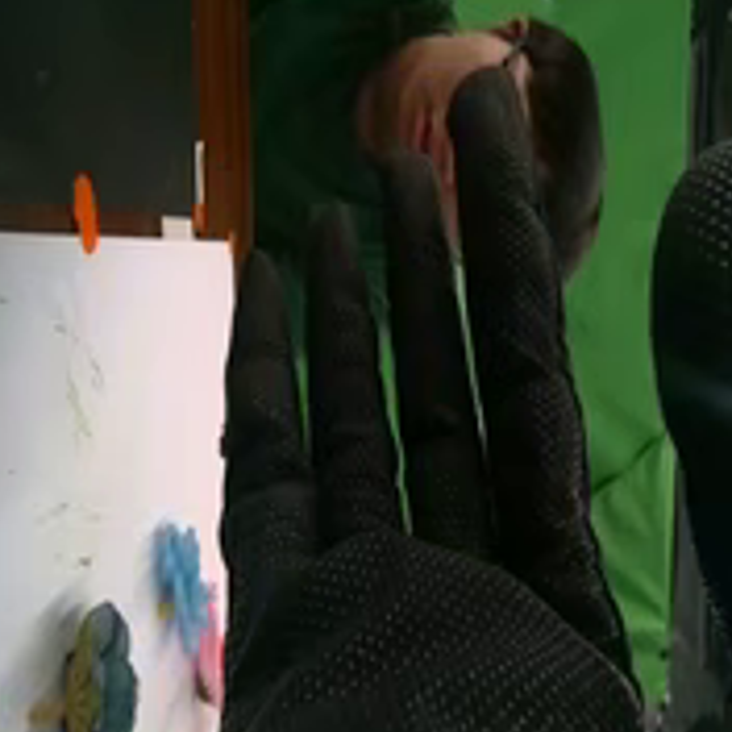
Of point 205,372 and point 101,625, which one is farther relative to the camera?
point 205,372

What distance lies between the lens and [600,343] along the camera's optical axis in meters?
1.34

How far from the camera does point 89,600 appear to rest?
22.7cm

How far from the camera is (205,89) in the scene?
1.160 ft

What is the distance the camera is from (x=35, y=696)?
19.6cm

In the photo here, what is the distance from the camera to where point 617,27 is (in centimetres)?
133.0

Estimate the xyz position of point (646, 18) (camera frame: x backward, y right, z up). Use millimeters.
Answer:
(-1323, 847, 589)

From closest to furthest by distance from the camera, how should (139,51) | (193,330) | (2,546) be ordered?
(2,546) < (139,51) < (193,330)

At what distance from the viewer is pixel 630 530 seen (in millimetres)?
1375

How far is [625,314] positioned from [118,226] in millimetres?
1411

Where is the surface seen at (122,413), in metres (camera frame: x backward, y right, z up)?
(-0.252, -0.124, -0.014)

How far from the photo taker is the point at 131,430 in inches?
10.19

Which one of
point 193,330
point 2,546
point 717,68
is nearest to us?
point 2,546

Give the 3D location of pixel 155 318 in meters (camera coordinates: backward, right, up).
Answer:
(-0.285, -0.122, 0.016)

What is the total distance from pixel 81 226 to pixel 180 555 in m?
0.12

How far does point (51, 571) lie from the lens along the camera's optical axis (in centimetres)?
20.4

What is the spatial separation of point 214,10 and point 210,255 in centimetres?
11.0

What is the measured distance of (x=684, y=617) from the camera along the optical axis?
233.9 cm

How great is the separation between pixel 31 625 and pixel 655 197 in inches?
60.43

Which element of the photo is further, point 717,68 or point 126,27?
point 717,68

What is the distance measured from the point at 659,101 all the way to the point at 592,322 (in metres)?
0.42

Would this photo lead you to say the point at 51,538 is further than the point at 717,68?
No

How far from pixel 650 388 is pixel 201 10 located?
1405 mm
